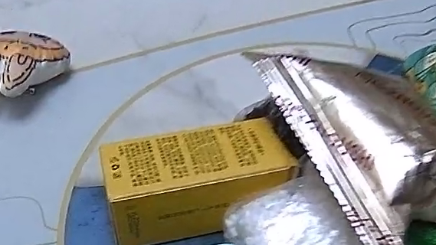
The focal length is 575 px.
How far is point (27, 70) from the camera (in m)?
0.27
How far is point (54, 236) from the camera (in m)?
0.23
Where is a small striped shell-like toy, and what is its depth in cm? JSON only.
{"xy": [20, 61], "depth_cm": 26.9}
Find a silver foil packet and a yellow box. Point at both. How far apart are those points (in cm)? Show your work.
Silver foil packet: pixel (361, 149), depth ≈ 20.0 cm
Yellow box: pixel (192, 180), depth ≈ 21.0 cm
Gap in the image plane ≈ 6.1 cm
Depth gap = 21.0 − 20.0 = 1.0 cm
Total distance = √(gap in the image plane² + depth gap²) = √(6.1² + 1.0²) = 6.2 cm
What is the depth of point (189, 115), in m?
0.28
